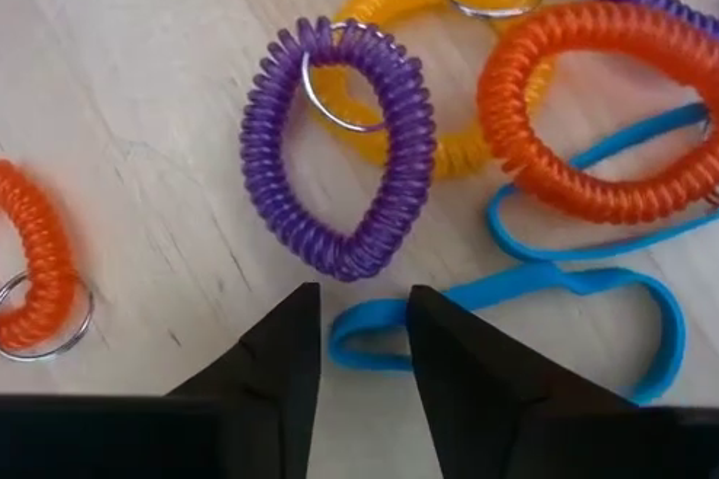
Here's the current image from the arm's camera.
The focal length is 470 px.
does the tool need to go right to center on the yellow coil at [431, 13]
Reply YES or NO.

YES.

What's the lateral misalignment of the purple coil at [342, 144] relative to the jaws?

0.4 cm to the left.

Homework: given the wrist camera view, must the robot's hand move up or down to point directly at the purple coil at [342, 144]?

Needs to go up.

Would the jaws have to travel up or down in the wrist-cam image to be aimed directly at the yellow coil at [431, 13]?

Looks like up.

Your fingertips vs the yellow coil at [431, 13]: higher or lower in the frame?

In the frame, the fingertips appear lower than the yellow coil at [431, 13].

